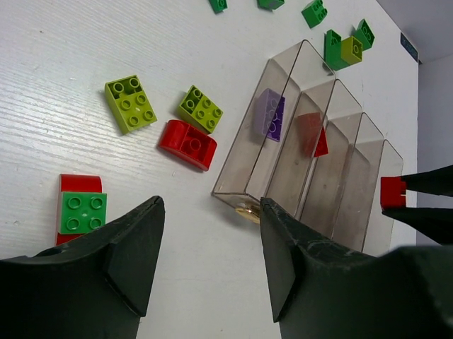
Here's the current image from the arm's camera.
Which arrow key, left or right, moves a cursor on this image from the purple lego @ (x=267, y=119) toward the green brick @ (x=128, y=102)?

left

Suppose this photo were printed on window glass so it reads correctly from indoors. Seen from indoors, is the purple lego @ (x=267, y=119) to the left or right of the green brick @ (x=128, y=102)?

right

